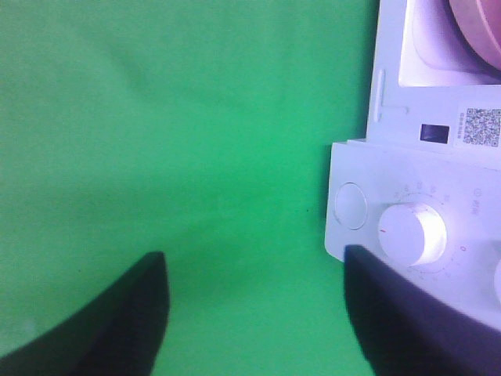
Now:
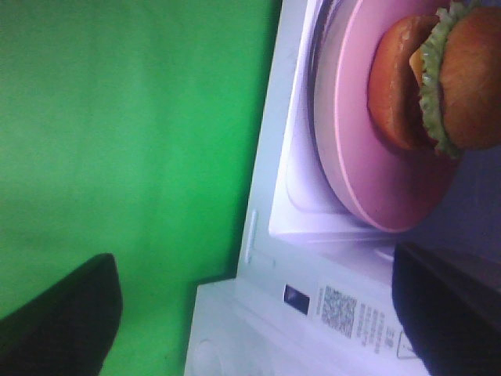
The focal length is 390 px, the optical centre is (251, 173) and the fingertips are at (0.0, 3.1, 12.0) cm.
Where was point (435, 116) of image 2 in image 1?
out of view
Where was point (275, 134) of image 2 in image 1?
out of view
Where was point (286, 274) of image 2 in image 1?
[421, 115]
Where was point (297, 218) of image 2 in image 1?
[426, 72]
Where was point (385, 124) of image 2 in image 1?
out of view
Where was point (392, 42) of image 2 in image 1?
out of view
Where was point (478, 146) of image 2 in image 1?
out of view
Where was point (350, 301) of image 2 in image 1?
[495, 113]
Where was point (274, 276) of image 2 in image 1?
[408, 120]
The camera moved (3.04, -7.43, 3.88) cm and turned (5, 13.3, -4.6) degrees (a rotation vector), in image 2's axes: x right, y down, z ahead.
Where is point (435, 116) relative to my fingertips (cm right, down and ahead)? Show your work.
Same point in image 1: out of view, so can't triangulate
Estimated depth ≈ 26.0 cm
Right of the camera ≈ 12.1 cm
Down from the camera ≈ -3.8 cm
From the fingertips = (right, down, depth) - fingertips = (12.1, -3.8, 26.0) - (0.0, 3.1, 12.0) = (12.1, -6.9, 14.0) cm
Is that point where the fingertips would close? no
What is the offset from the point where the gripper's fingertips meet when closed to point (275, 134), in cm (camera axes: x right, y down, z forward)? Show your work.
Same point in image 1: out of view, so can't triangulate
Estimated depth ≈ 27.9 cm
Right of the camera = (x - centre x) × depth / focal length = (275 - 251) × 27.9 / 390 = 1.7 cm
Down from the camera = (y - centre y) × depth / focal length = (134 - 173) × 27.9 / 390 = -2.8 cm
From the fingertips = (right, down, depth) - fingertips = (1.7, -2.8, 27.9) - (0.0, 3.1, 12.0) = (1.7, -5.9, 15.9) cm
Is that point where the fingertips would close? no
